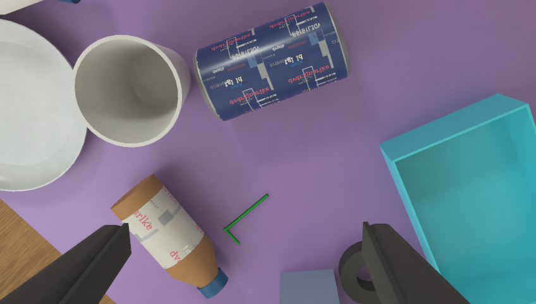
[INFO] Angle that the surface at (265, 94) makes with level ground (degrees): 37
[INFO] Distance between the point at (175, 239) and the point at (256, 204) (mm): 88
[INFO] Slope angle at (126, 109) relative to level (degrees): 82
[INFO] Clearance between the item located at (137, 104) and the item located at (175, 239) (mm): 55
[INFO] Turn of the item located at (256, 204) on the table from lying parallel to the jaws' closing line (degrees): 41
